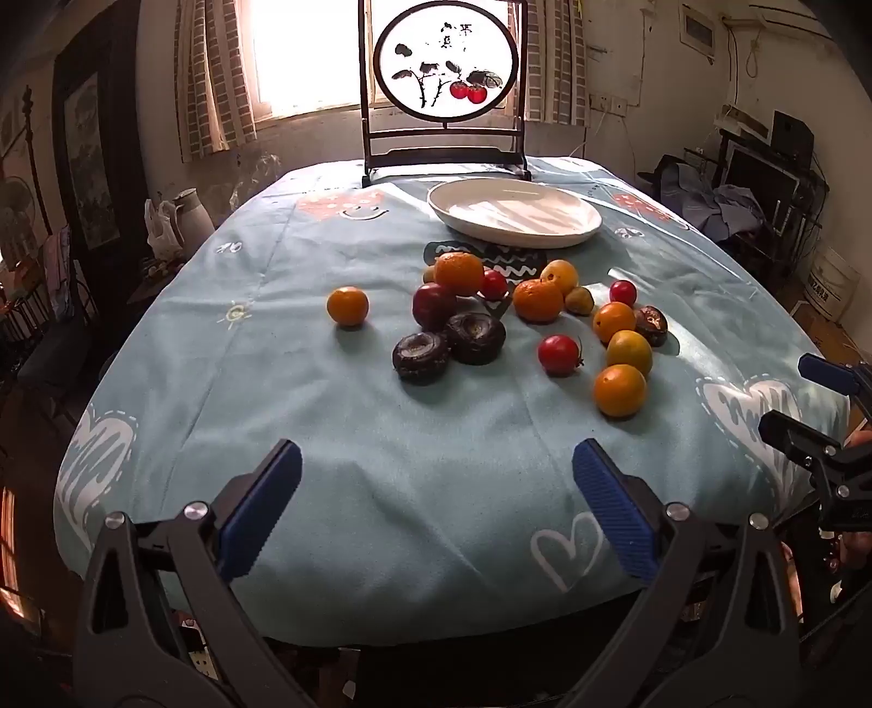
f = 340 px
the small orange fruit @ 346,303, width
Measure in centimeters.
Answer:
~3.7 centimeters
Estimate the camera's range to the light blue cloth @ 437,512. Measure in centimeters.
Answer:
~15.6 centimeters
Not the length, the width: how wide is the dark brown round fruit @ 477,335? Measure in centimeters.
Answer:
~4.4 centimeters
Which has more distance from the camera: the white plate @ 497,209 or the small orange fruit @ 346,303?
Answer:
the white plate
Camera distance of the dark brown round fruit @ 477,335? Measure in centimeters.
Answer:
~25.1 centimeters
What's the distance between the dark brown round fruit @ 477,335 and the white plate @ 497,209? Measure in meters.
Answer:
~0.321 meters
